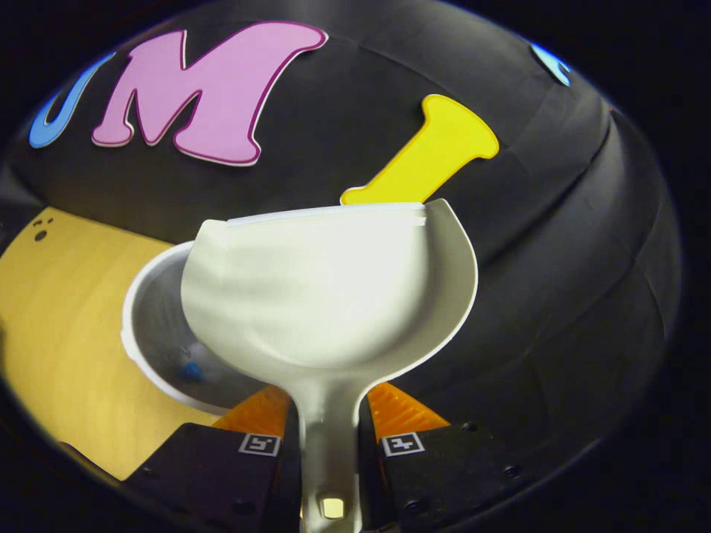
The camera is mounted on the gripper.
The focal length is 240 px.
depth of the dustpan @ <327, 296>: 15.9 cm.
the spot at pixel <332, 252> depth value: 17.0 cm.
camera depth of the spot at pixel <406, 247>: 17.3 cm.
